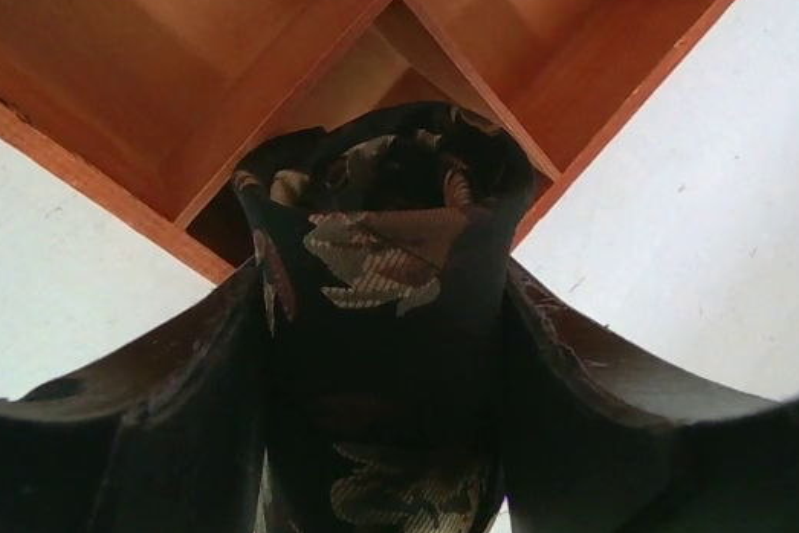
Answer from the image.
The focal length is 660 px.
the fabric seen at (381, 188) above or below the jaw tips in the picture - above
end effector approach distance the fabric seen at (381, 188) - 5 mm
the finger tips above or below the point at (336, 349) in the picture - above
